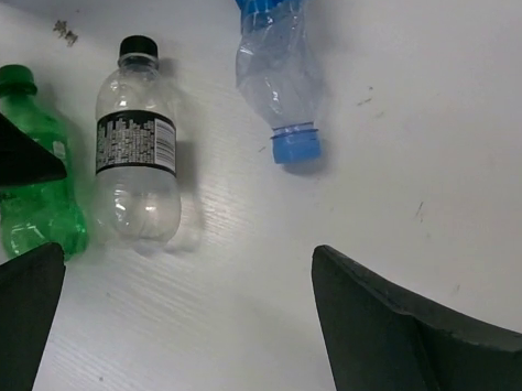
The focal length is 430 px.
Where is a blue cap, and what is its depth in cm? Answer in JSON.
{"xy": [294, 147], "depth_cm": 28.9}
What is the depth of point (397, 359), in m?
0.08
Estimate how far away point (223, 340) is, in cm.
30.7
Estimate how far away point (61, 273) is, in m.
0.15
